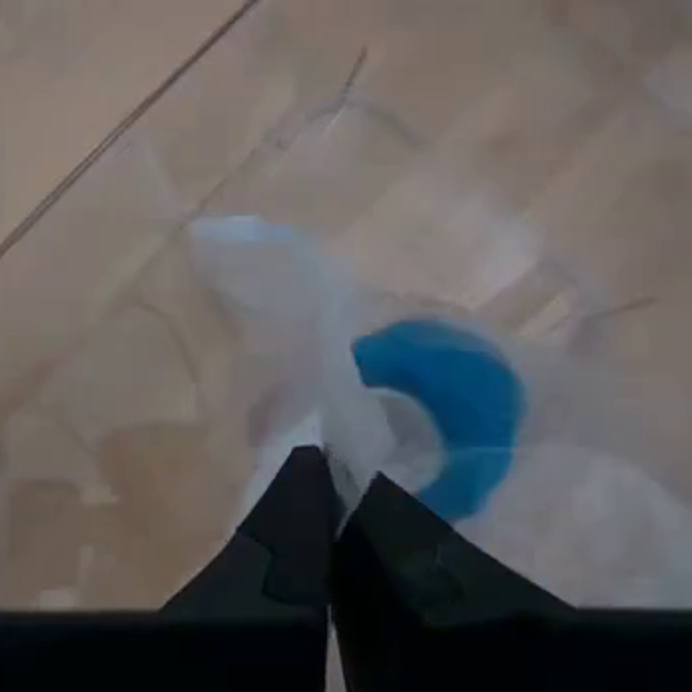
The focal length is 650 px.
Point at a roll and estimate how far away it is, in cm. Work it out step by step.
Position in the image: (447, 407)
Opposite edges: (413, 319), (492, 487)
Size in the image = √((492 − 413)² + (487 − 319)²) = 186 px
Real size ≈ 7.0 cm
Depth = focal length × real size ÷ size in the image = 650 × 7.0 ÷ 186 = 24.5 cm
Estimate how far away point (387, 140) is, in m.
0.26
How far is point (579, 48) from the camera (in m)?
0.28
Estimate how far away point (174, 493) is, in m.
0.22
